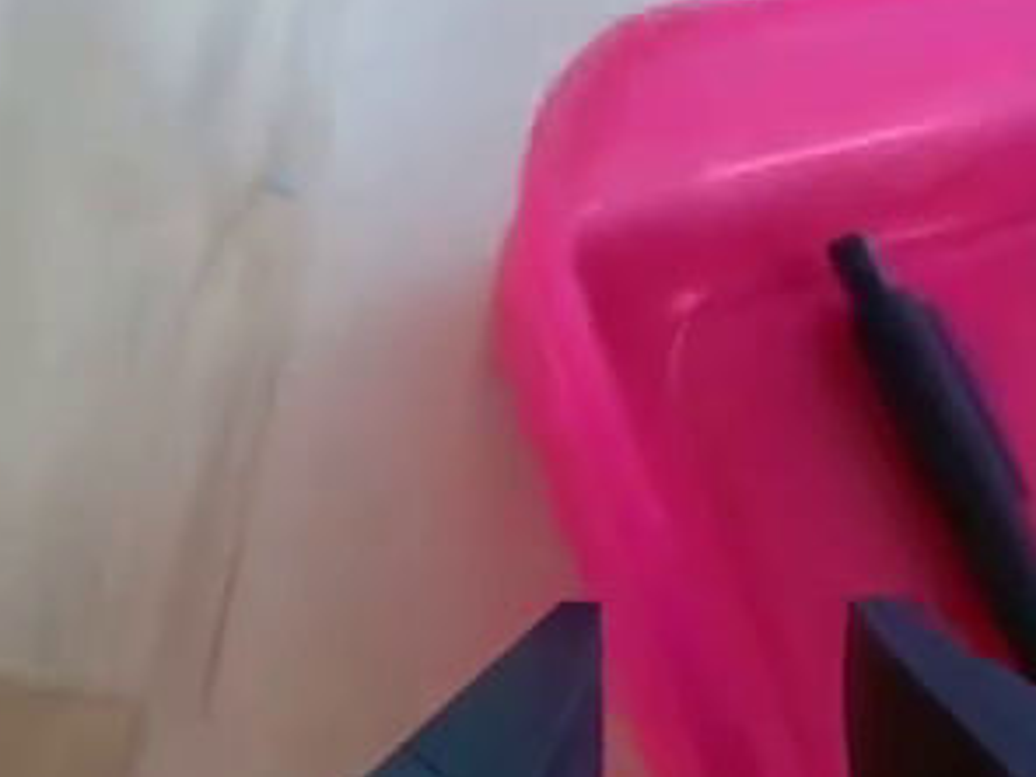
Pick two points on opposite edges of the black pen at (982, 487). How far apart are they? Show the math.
Physical span ~ 1.2 cm
Endpoints: (940, 509), (1018, 469)
Span in pixels = sqrt((1018 - 940)**2 + (509 - 469)**2) = 88 px
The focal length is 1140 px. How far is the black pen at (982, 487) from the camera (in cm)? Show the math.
Distance = focal length * physical span / span in pixels = 1140 * 1.2 / 88 = 15.5 cm
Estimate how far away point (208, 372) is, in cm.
13.1
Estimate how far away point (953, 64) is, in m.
0.154
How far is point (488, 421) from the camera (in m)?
0.141
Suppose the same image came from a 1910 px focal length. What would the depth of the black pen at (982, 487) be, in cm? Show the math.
Distance = focal length * physical span / span in pixels = 1910 * 1.2 / 88 = 26.0 cm
